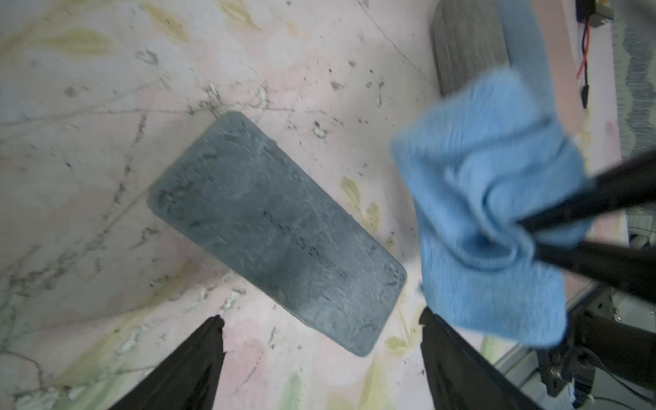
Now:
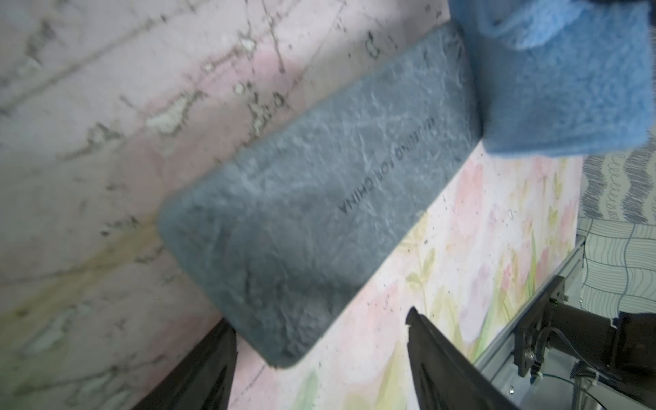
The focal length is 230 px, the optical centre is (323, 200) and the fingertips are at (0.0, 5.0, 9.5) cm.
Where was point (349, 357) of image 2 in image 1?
[328, 364]
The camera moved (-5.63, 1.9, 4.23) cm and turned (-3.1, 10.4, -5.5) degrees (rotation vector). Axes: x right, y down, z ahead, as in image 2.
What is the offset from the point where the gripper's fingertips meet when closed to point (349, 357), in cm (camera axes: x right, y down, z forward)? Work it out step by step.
Match in image 1: (328, 364)
Lens distortion: small
With the camera's turn undone = (328, 364) rotated by (3.1, -10.4, 5.5) degrees = (272, 346)
Parallax in x = 272 − 349 = -77 px
Pixels from centre = 272 − 323 = -51 px
Depth = (focal length × move right − pixels from centre × move ahead) ÷ parallax = (230 × (-5.63) − (-51) × 4.23) ÷ (-77) = (-1294.9 − (-215.73)) ÷ (-77) = -1079.17 ÷ (-77) = 14.0 cm
Right of the camera ≈ 1.6 cm
Down from the camera ≈ 9.0 cm
From the fingertips = (right, down, depth) − fingertips = (1.6, 9.0, 14.0) − (0.0, 5.0, 9.5) = (1.6, 4.0, 4.5) cm
Would closing now pinch that exact spot? no
